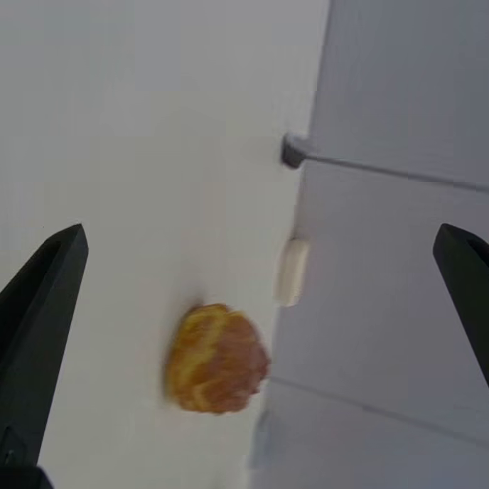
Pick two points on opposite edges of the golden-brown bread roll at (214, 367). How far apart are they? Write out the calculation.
Physical span ≈ 6.9 cm
Endpoints: (199, 412), (235, 310)
Span in pixels = √((235 - 199)² + (412 - 310)²) = 108 px
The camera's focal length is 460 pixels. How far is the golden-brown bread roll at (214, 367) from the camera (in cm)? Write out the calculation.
Depth = focal length × physical span / span in pixels = 460 × 6.9 / 108 = 29.4 cm
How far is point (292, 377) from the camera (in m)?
0.782
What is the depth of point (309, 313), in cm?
73.0
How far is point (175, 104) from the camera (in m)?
0.208
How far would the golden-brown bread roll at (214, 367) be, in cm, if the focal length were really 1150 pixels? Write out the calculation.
Depth = focal length × physical span / span in pixels = 1150 × 6.9 / 108 = 73.5 cm
